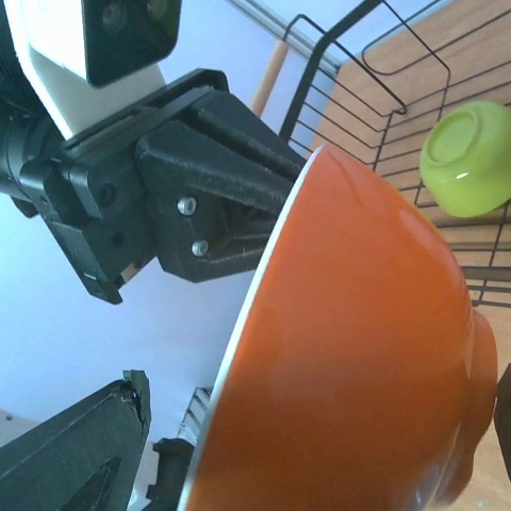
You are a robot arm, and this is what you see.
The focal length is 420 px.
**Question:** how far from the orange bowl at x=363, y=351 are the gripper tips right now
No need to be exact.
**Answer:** That's about 3 cm.

